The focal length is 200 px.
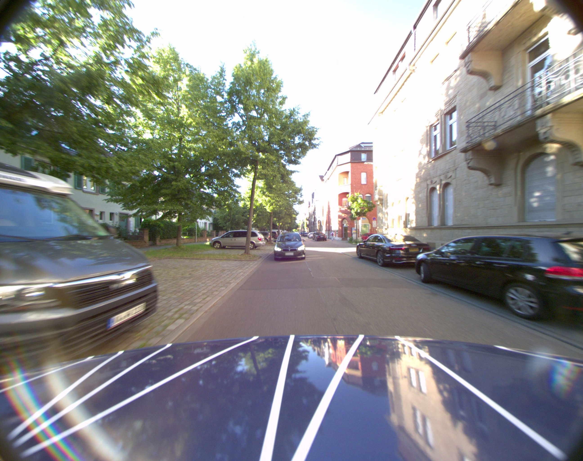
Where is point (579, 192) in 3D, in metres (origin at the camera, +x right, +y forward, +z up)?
(7.45, 5.32, 1.04)

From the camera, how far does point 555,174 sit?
5956 mm

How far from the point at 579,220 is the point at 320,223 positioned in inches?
2207

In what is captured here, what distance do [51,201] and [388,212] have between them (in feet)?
59.0

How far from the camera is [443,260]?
5.35m

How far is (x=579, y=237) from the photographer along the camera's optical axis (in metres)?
5.31

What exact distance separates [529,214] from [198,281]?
11128mm

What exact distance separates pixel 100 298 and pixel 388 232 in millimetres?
17639

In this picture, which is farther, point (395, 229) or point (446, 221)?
point (395, 229)

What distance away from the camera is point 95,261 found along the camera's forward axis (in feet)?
8.79

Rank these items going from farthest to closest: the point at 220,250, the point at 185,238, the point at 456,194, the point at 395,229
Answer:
1. the point at 185,238
2. the point at 220,250
3. the point at 395,229
4. the point at 456,194

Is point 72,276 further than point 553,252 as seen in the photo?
No

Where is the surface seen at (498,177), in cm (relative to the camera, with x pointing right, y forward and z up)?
(727, 725, 194)

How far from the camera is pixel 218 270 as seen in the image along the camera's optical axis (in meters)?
8.92

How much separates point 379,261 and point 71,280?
9544 mm

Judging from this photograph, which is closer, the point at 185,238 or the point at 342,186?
the point at 185,238

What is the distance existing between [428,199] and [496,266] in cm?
847

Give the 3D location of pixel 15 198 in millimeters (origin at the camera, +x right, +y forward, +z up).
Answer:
(-3577, 2640, 439)

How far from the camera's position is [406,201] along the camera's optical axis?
46.9 feet

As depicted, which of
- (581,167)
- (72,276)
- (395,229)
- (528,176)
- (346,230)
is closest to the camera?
(72,276)

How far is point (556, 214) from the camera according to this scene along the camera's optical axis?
585cm

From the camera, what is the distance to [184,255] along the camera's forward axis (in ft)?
44.2

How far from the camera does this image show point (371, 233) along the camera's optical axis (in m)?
33.9
